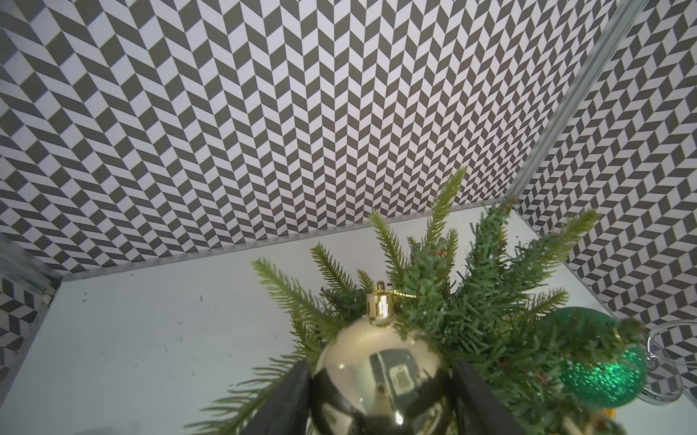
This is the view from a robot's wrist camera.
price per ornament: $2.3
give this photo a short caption A shiny gold bauble in front of artificial pine sprigs, with a patterned wall behind.
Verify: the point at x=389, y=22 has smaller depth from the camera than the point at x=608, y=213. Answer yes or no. Yes
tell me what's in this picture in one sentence A glossy gold christmas ball sits at the bottom of the view by green artificial pine branches, with a glittery green ball to the right, on a white surface enclosed by grey and white geometric patterned walls.
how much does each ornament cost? $2.3 each
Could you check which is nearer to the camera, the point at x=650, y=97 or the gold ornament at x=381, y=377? The gold ornament at x=381, y=377
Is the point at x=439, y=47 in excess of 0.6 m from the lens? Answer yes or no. No
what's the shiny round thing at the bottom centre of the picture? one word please bauble
